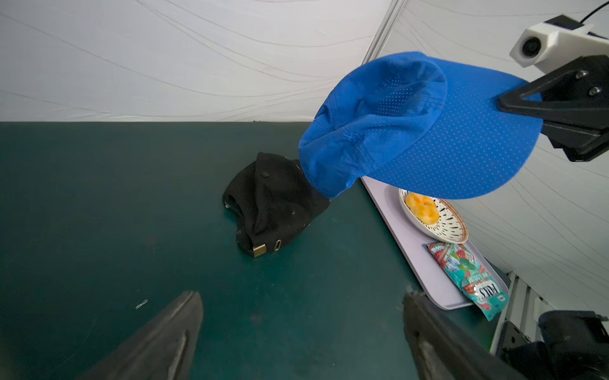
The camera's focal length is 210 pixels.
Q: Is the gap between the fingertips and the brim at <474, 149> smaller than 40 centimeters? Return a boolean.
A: True
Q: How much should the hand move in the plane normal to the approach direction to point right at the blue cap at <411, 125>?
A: Right by 10.3 centimeters, then up by 4.3 centimeters
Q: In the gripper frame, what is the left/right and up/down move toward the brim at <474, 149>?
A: Right by 15.5 centimeters, then up by 2.7 centimeters
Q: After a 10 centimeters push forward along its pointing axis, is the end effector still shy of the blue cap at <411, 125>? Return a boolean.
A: True
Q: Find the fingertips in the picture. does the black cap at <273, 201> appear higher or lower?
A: Higher
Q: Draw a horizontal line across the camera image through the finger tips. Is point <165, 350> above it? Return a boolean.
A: False
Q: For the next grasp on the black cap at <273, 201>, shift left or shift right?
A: Left
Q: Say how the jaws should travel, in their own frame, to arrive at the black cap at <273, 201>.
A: Left by 4.7 centimeters, then down by 10.6 centimeters, then forward by 25.6 centimeters
